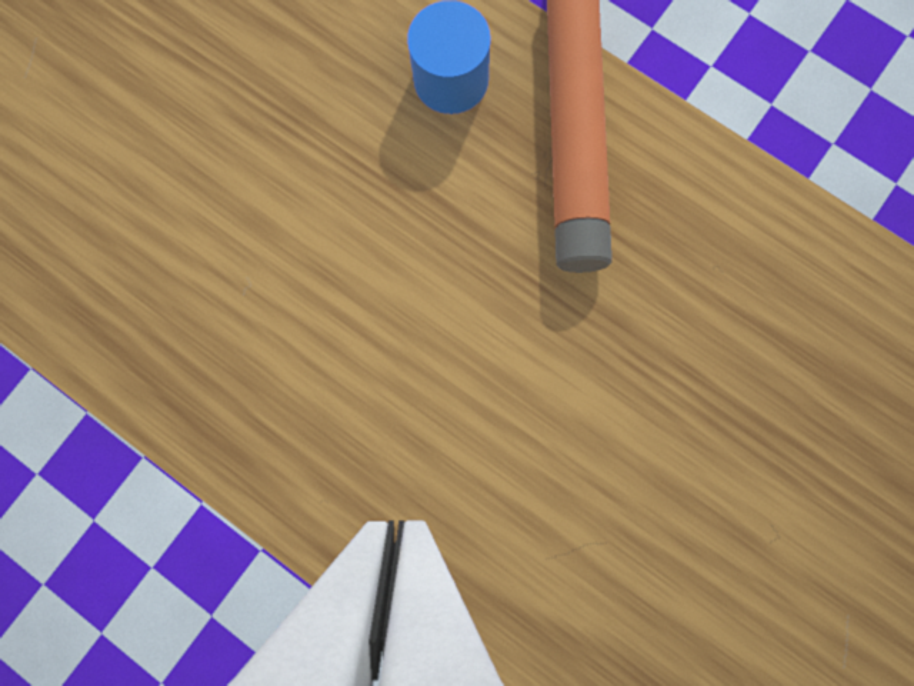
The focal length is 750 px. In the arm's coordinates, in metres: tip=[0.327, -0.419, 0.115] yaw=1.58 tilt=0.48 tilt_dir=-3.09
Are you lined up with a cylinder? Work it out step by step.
Cylinder: at (450, 56)
Where the gripper would land: (436, 502)
Gap right in the picture ≈ 0.005 m
Gap up in the picture ≈ 0.136 m
Picture right, in the arm's axes = (cos(yaw), sin(yaw)) = (cos(1.58), sin(1.58)) = (-0.009, 1.000)
Picture up, in the arm's axes = (-sin(yaw), cos(yaw)) = (-1.000, -0.009)
Move = gap right · picture right + gap up · picture up = 0.005 · (-0.009, 1.000) + 0.136 · (-1.000, -0.009) = (-0.136, 0.004) m
New position = tip + move = (0.327, -0.419) + (-0.136, 0.004) = (0.191, -0.415) m
Length of the move = √((-0.136)² + 0.004²) = 0.136 m
Lined up (within 0.02 m)? 0.136 ≥ 0.02, so no
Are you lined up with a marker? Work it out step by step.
Marker: at (579, 136)
Where the gripper would land: (436, 502)
Gap right in the picture ≈ 0.046 m
Gap up in the picture ≈ 0.113 m
Picture right, in the arm's axes = (cos(yaw), sin(yaw)) = (cos(1.58), sin(1.58)) = (-0.009, 1.000)
Picture up, in the arm's axes = (-sin(yaw), cos(yaw)) = (-1.000, -0.009)
Move = gap right · picture right + gap up · picture up = 0.046 · (-0.009, 1.000) + 0.113 · (-1.000, -0.009) = (-0.113, 0.045) m
New position = tip + move = (0.327, -0.419) + (-0.113, 0.045) = (0.214, -0.374) m
Length of the move = √((-0.113)² + 0.045²) = 0.122 m
Lined up (within 0.02 m)? 0.122 ≥ 0.02, so no
